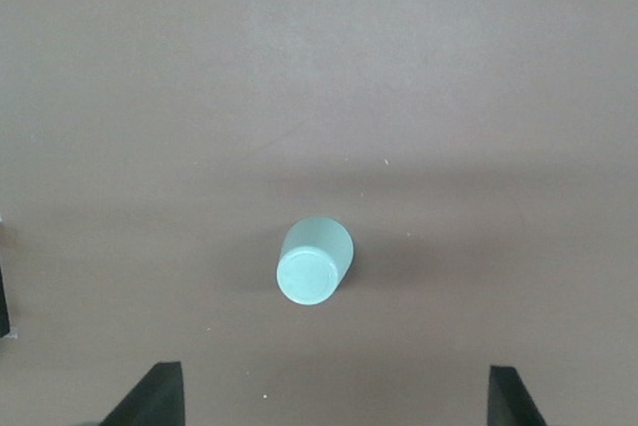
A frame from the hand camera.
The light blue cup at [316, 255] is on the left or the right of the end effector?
left
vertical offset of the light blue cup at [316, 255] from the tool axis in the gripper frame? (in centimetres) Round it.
down 3 cm
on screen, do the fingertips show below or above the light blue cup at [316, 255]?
below
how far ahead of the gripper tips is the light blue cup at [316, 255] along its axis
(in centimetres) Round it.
30 cm
